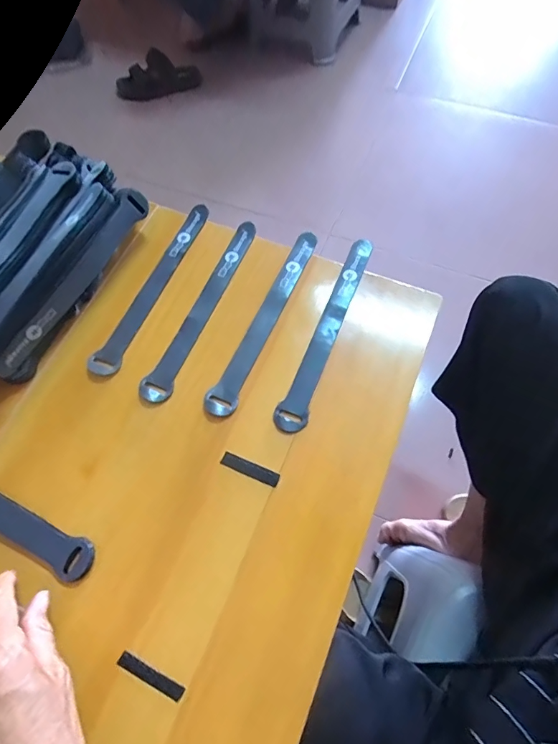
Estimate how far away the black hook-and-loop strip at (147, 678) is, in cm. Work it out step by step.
Opposite edges: (119, 657), (182, 696)
Real span: about 4.8 cm
Apparent span = sqrt((182 - 119)^2 + (696 - 657)^2) = 74 px
Focal length: about 420 px
Depth = focal length * real span / apparent span = 420 * 4.8 / 74 = 27.2 cm
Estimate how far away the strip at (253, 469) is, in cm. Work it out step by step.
Opposite edges: (222, 457), (278, 482)
Real span: about 4.8 cm
Apparent span = sqrt((278 - 222)^2 + (482 - 457)^2) = 61 px
Depth = focal length * real span / apparent span = 420 * 4.8 / 61 = 33.0 cm
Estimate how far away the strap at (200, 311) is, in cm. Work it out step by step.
Opposite edges: (255, 230), (146, 403)
Real span: about 18.5 cm
Apparent span = sqrt((255 - 146)^2 + (403 - 230)^2) = 204 px
Depth = focal length * real span / apparent span = 420 * 18.5 / 204 = 38.1 cm
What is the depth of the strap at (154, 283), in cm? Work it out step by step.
Opposite edges: (207, 210), (94, 376)
Real span: about 18.4 cm
Apparent span = sqrt((207 - 94)^2 + (376 - 210)^2) = 201 px
Depth = focal length * real span / apparent span = 420 * 18.4 / 201 = 38.4 cm
